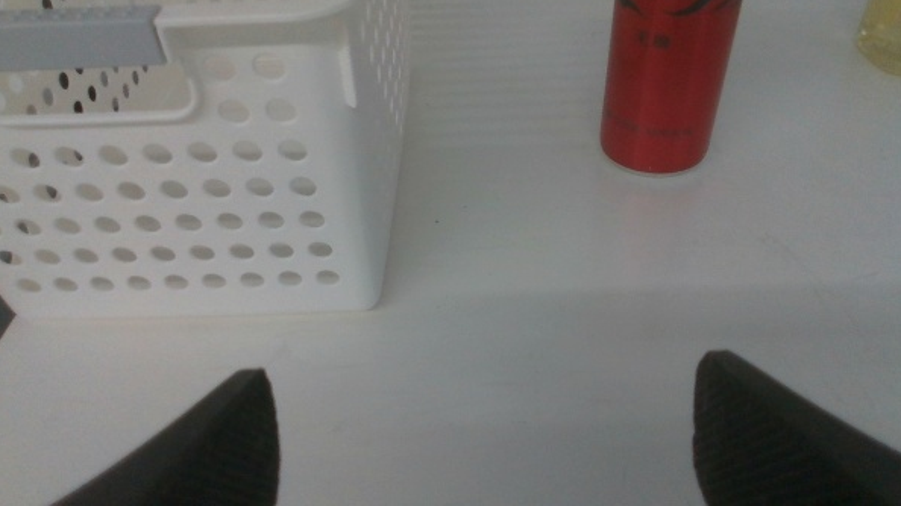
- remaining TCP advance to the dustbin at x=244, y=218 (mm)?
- 142 millimetres
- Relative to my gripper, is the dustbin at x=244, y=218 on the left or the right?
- left
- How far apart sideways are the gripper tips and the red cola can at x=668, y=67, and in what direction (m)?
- 0.084 metres to the right
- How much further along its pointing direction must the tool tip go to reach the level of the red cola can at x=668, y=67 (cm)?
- 20.9 centimetres
